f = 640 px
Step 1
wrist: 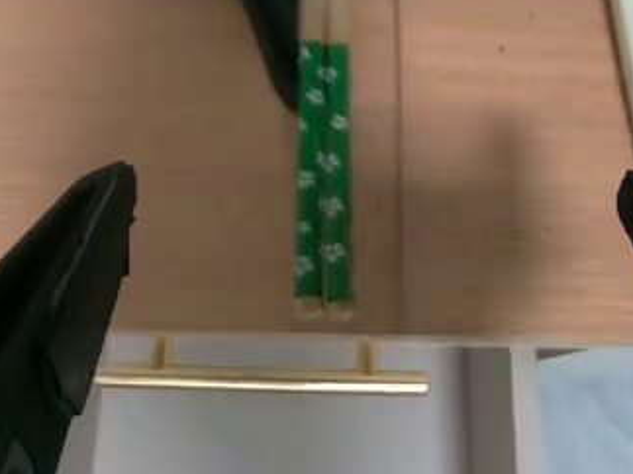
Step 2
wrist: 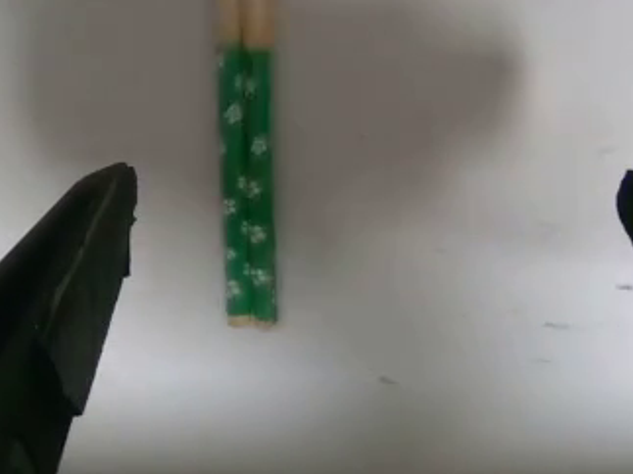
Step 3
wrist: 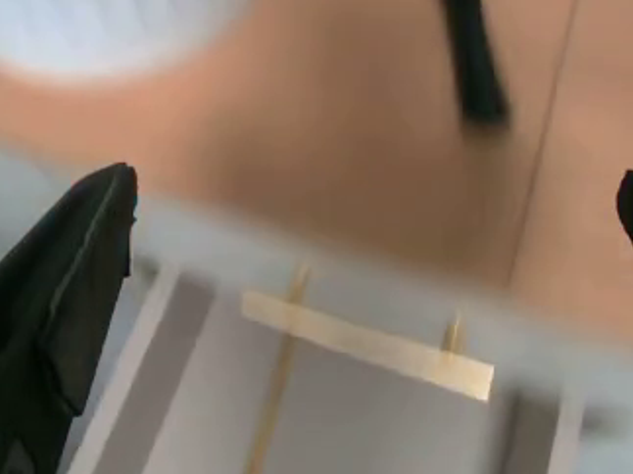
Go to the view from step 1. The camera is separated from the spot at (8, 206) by 19.2 centimeters.
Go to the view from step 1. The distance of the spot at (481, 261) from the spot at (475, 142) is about 3.8 centimeters.
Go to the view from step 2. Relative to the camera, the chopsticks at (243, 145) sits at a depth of 17.3 centimeters.
